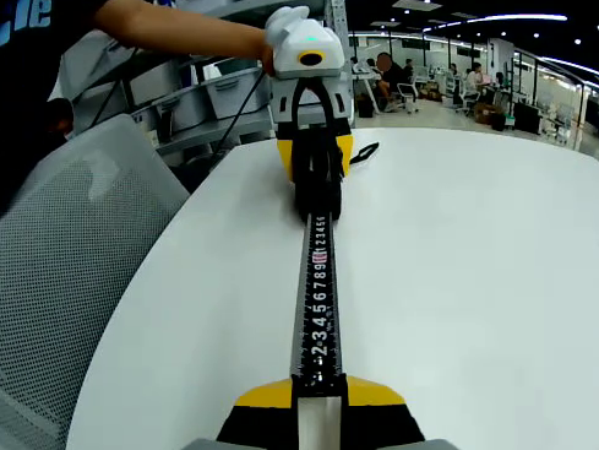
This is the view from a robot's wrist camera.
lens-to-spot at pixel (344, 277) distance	20 cm
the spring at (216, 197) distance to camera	not in frame
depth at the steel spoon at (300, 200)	not in frame
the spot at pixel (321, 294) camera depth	17 cm
